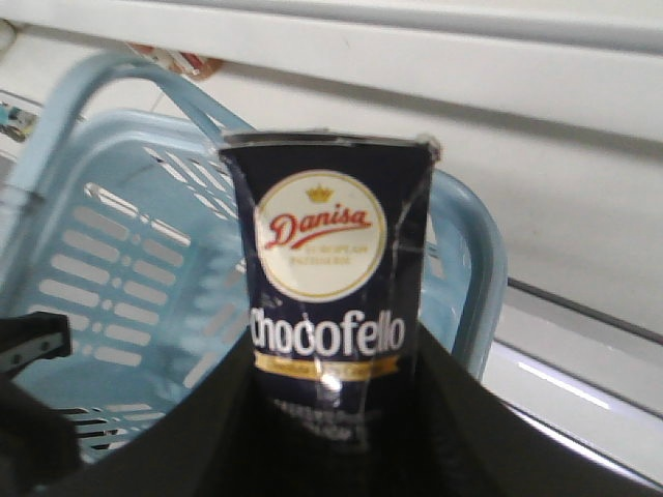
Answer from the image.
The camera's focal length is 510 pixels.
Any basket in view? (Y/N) Y
